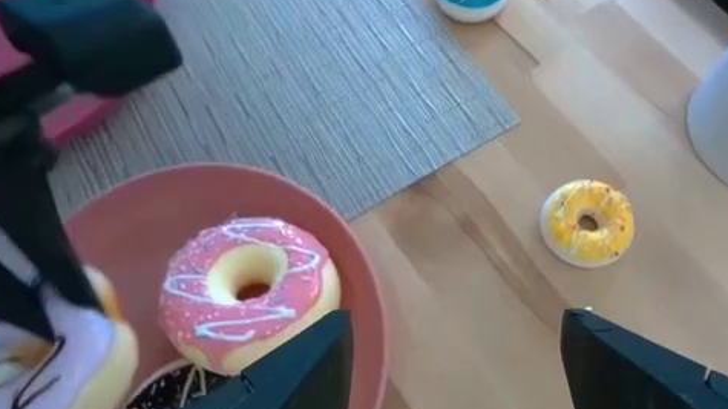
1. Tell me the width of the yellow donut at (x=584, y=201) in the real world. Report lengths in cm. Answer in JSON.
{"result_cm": 4.8}
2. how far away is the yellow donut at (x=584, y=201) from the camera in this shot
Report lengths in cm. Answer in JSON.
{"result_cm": 26.9}
